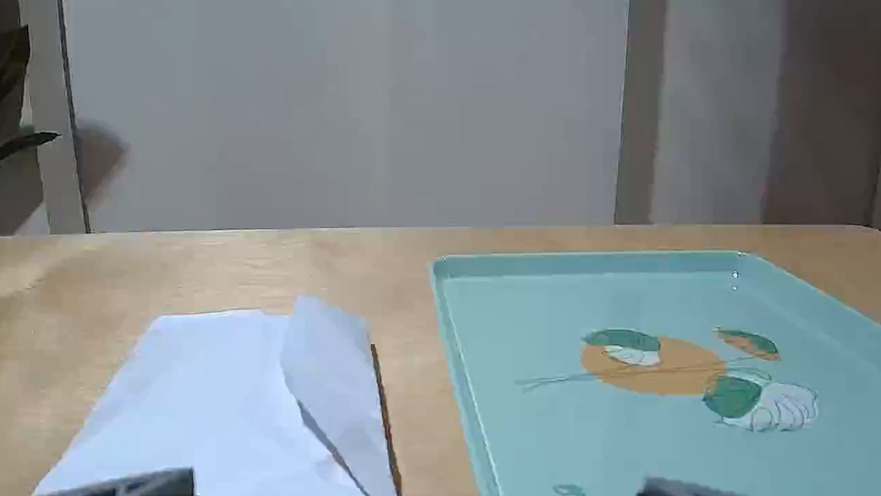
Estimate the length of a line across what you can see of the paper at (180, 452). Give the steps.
Physical size ~ 12.1 cm
Edge pixels: (46, 476), (381, 418)
Apparent size = sqrt((381 - 46)**2 + (476 - 418)**2) = 340 px
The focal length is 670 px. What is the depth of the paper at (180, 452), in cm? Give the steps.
Depth = focal length * physical size / apparent size = 670 * 12.1 / 340 = 23.8 cm
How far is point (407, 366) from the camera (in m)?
0.346
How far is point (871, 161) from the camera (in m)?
1.699
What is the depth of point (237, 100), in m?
1.592
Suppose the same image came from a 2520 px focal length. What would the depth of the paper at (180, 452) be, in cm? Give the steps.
Depth = focal length * physical size / apparent size = 2520 * 12.1 / 340 = 89.7 cm
